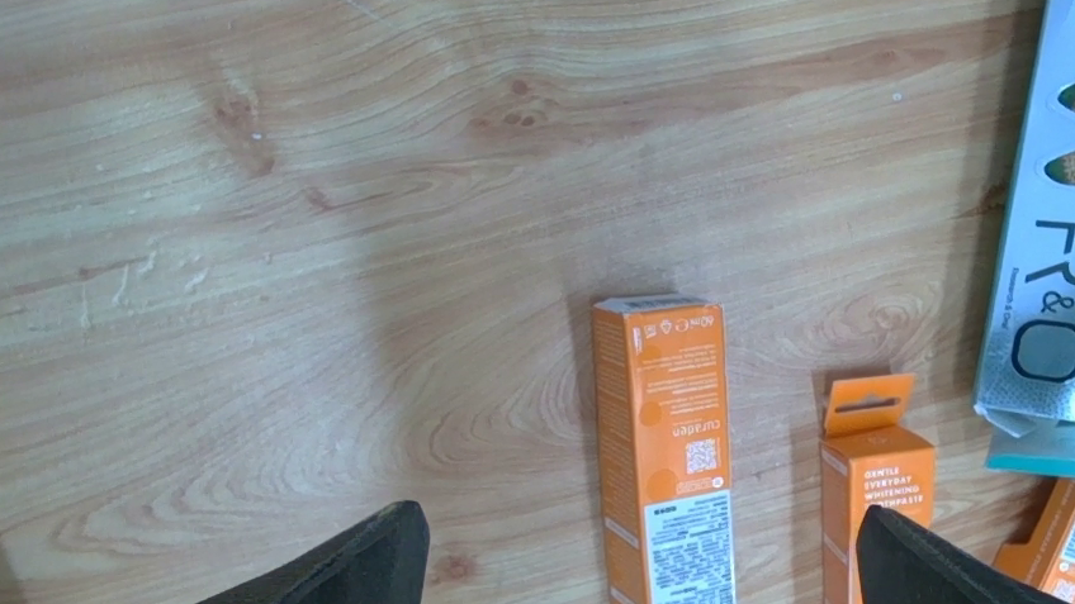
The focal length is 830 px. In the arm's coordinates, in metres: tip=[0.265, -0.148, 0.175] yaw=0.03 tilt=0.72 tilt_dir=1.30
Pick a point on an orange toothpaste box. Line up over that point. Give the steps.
Orange toothpaste box: pixel (1065, 560)
Spot straight below the gripper: (534, 393)
Error right in the picture ~ 0.221 m
Error up in the picture ~ -0.075 m
Picture right, in the arm's axes = (cos(yaw), sin(yaw)) = (cos(0.03), sin(0.03)) = (1.000, 0.030)
Picture up, in the arm's axes = (-sin(yaw), cos(yaw)) = (-0.030, 1.000)
Move = error right * picture right + error up * picture up = 0.221 * (1.000, 0.030) + (-0.075) * (-0.030, 1.000) = (0.223, -0.068) m
Goal = tip + move = (0.265, -0.148) + (0.223, -0.068) = (0.488, -0.216) m
Length of the move = sqrt(0.223**2 + (-0.068)**2) = 0.233 m
Lined up before moving (within 0.02 m)? 0.233 >= 0.02, so no
